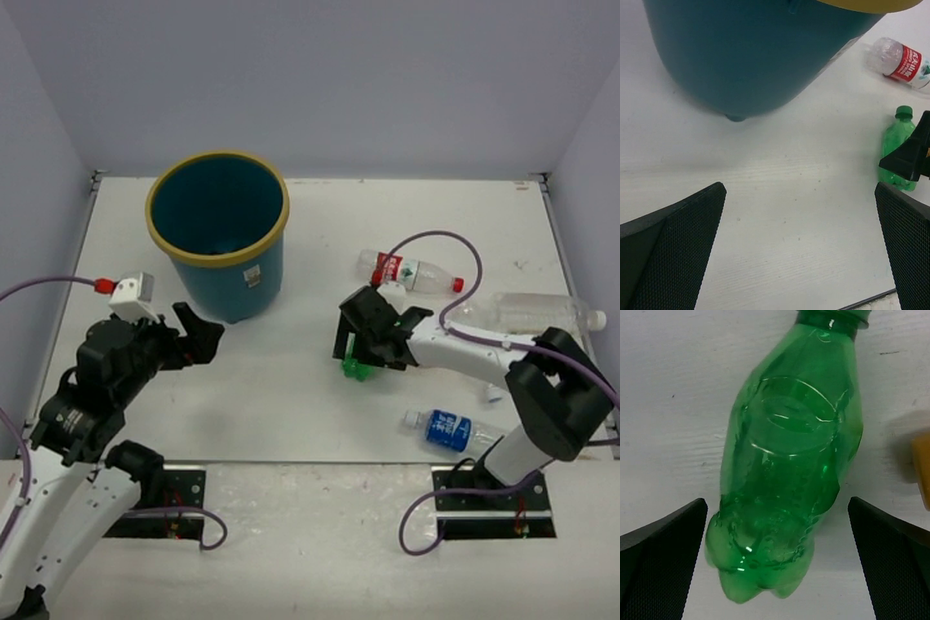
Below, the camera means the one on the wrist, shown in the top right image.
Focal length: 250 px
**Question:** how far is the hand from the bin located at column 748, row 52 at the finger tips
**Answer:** 0.120 metres

